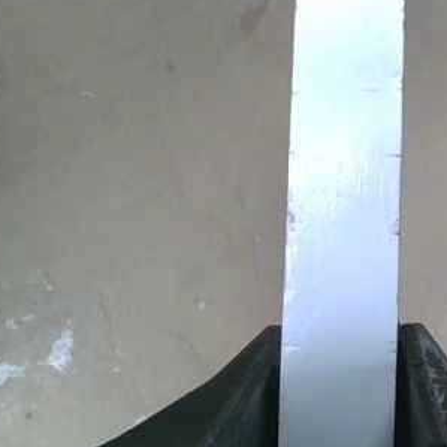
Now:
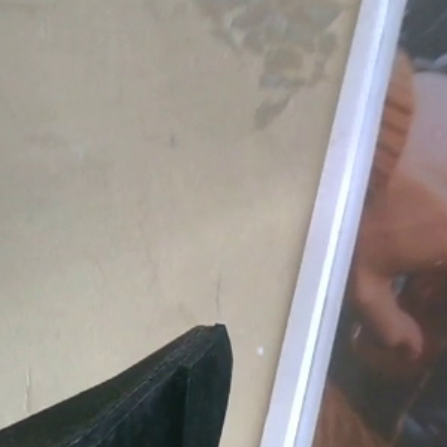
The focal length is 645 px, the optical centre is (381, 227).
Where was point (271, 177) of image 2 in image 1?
[266, 79]
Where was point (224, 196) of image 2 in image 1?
[228, 106]
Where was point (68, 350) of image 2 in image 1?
[124, 266]
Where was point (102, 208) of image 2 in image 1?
[122, 140]
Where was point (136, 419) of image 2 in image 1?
on the gripper
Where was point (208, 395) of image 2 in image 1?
on the gripper
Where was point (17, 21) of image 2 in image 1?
out of view
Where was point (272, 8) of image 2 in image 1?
out of view
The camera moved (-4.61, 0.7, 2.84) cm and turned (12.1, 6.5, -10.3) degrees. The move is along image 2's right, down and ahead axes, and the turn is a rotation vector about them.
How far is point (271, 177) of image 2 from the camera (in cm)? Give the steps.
Match in image 1: (266, 79)
Lens distortion: small
Corrected for the turn = (266, 79) rotated by (-12.1, -6.5, 10.3) degrees = (210, 191)
Parallax in x = 210 - 271 = -61 px
Pixels from centre = 210 - 381 = -171 px
Depth = (focal length * move right - pixels from centre * move ahead) / parallax = (645 * (-4.61) - (-171) * 2.84) / (-61) = (-2973.45 - (-485.64)) / (-61) = -2487.81 / (-61) = 40.8 cm
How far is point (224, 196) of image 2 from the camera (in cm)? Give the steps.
Match in image 1: (228, 106)
Lens distortion: small
Corrected for the turn = (228, 106) rotated by (-12.1, -6.5, 10.3) degrees = (165, 209)
Parallax in x = 165 - 224 = -59 px
Pixels from centre = 165 - 381 = -216 px
Depth = (focal length * move right - pixels from centre * move ahead) / parallax = (645 * (-4.61) - (-216) * 2.84) / (-59) = (-2973.45 - (-613.44)) / (-59) = -2360.01 / (-59) = 40.0 cm
